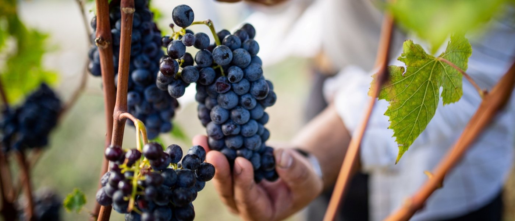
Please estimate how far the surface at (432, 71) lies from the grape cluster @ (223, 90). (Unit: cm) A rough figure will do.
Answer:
18 centimetres
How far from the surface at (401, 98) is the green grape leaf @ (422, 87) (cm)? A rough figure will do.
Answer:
2 centimetres
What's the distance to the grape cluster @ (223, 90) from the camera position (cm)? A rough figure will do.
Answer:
42 centimetres
